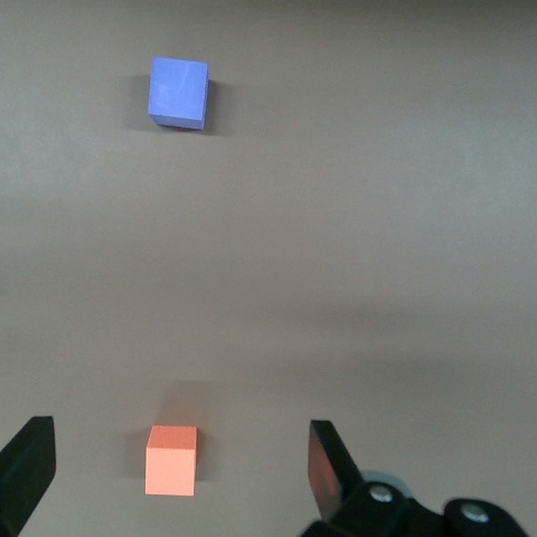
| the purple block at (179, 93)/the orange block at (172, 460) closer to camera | the purple block |
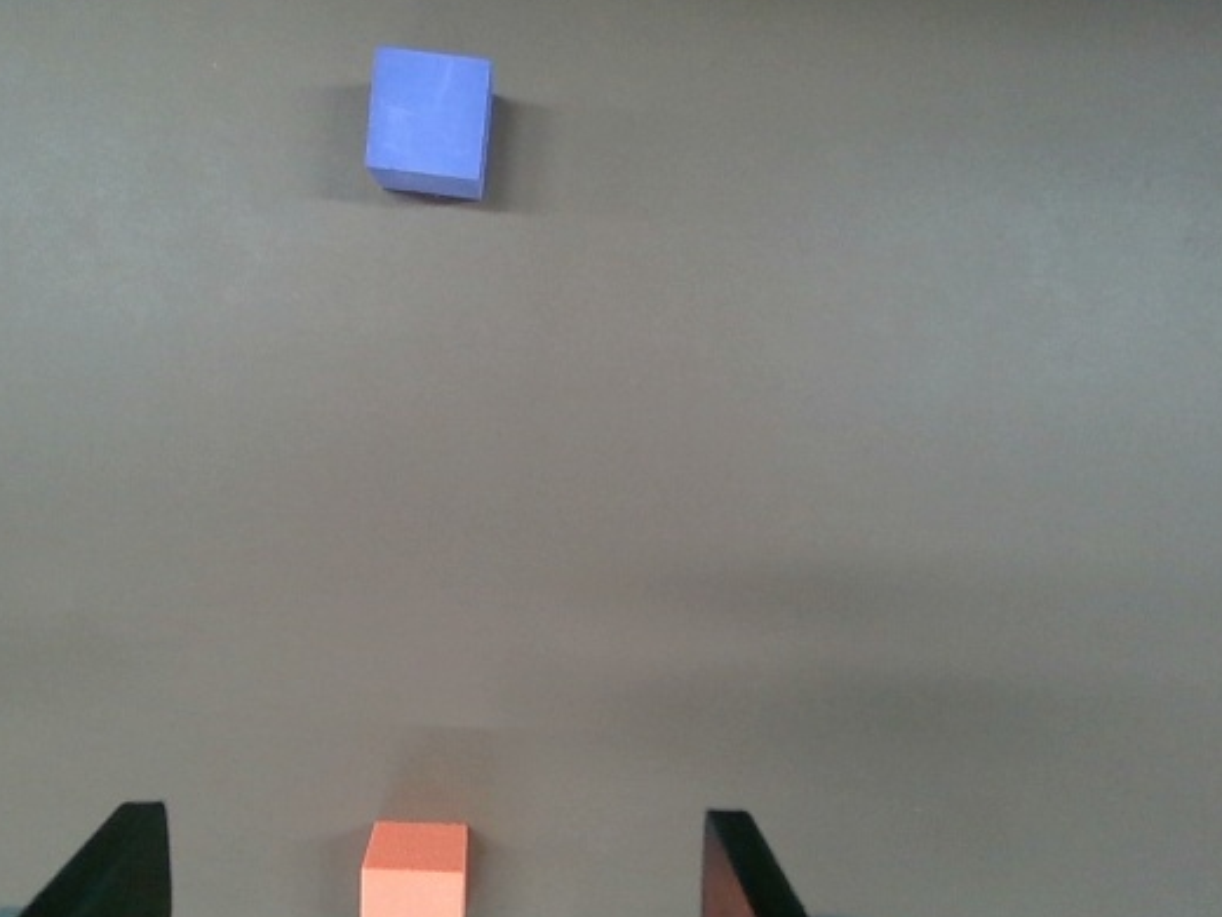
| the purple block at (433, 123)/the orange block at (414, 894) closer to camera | the purple block |
